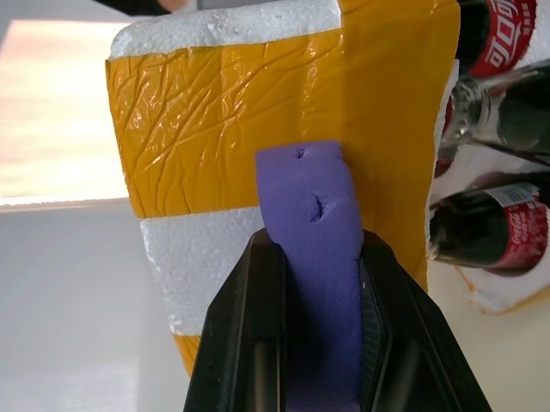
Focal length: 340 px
Which is nearer to the camera, would you say: the spot at (369, 312) or the spot at (180, 20)? Tell me briefly. -> the spot at (369, 312)
Which is nearer to us in this shot, the spot at (128, 28) or the spot at (306, 233)? Tell me briefly. -> Looks like the spot at (306, 233).
Which is nearer to the camera, would you say: the spot at (168, 263) or the spot at (297, 366)? Tell me briefly. -> I'd say the spot at (297, 366).
Camera distance of the spot at (155, 272) in mm? Roughly is fine. Tell me briefly. -> It's roughly 114 millimetres from the lens.
